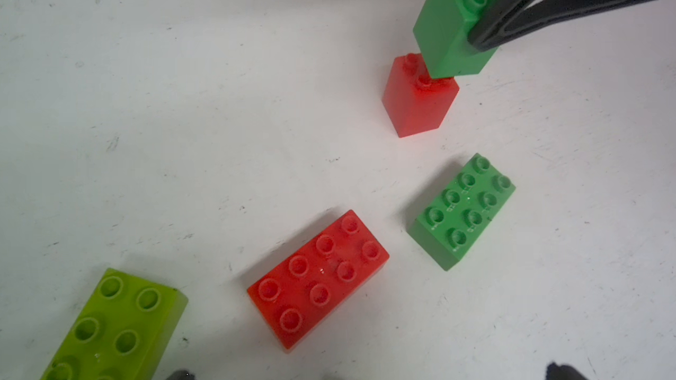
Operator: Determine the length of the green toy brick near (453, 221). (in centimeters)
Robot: 6.3
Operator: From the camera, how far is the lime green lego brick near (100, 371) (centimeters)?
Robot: 13.6
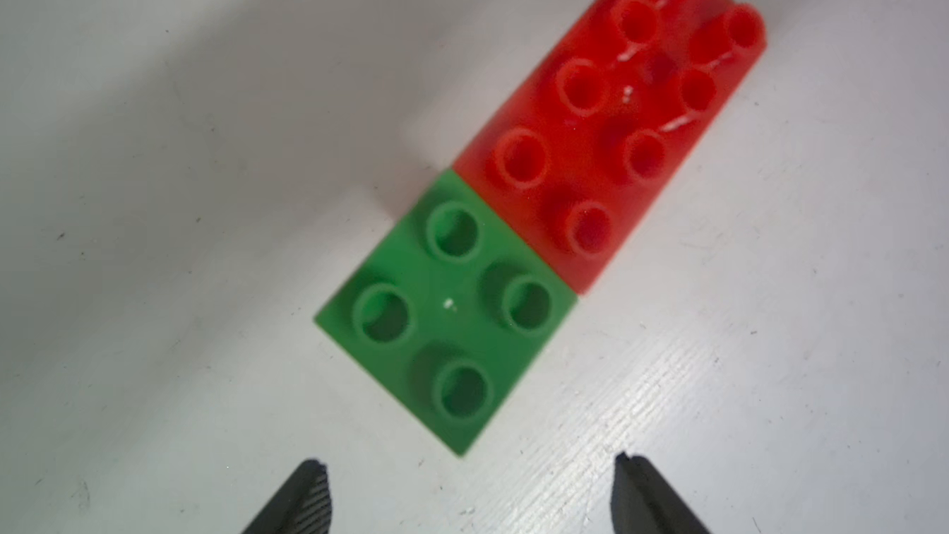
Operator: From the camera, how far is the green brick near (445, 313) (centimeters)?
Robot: 7.6
